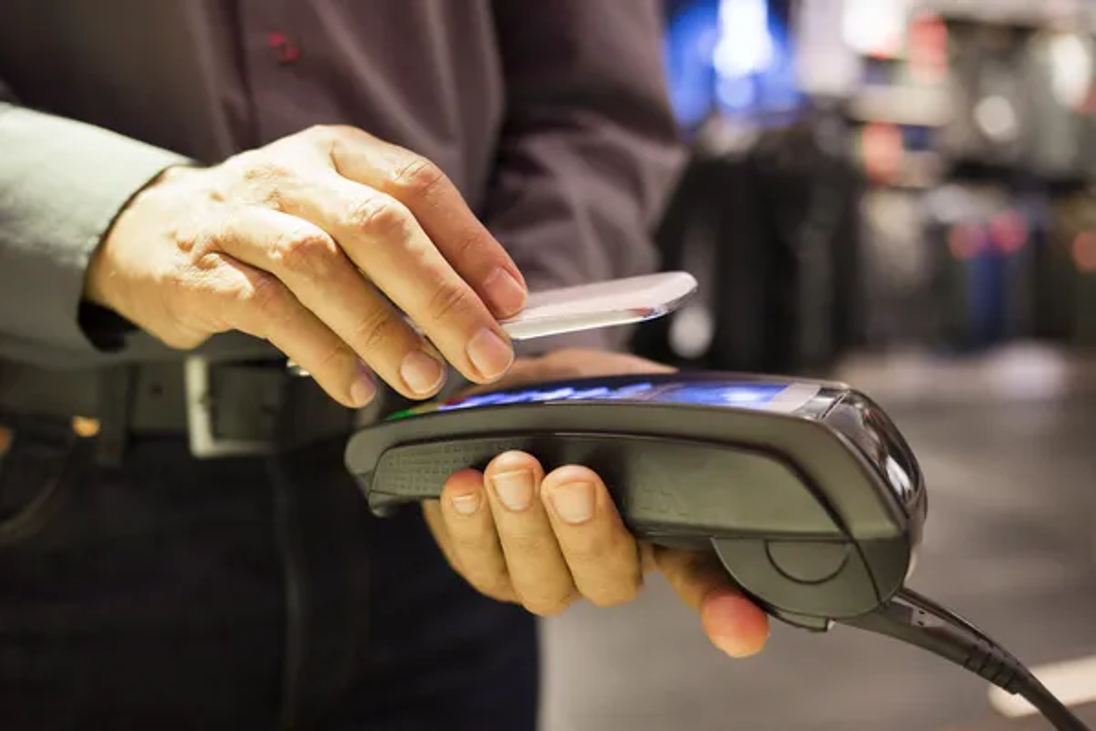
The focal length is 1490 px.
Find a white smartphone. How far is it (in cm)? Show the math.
Position in the image: (594, 306)
Edge pixels: (291, 368), (696, 284)
Size in the image = sqrt((696 - 291)^2 + (368 - 284)^2) = 414 px
Real size ≈ 14.0 cm
Distance = focal length * real size / size in the image = 1490 * 14.0 / 414 = 50.4 cm
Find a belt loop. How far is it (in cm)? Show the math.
Position in the image: (115, 415)
Edge pixels: (108, 466), (121, 366)
Size in the image = sqrt((121 - 108)^2 + (466 - 366)^2) = 101 px
Real size ≈ 4.3 cm
Distance = focal length * real size / size in the image = 1490 * 4.3 / 101 = 63.4 cm
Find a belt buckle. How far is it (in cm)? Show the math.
Position in the image: (205, 417)
Edge pixels: (183, 364), (231, 455)
Size in the image = sqrt((231 - 183)^2 + (455 - 364)^2) = 103 px
Real size ≈ 4.4 cm
Distance = focal length * real size / size in the image = 1490 * 4.4 / 103 = 63.7 cm
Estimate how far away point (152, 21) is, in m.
0.610
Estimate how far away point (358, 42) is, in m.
0.672
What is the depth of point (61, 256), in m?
0.547
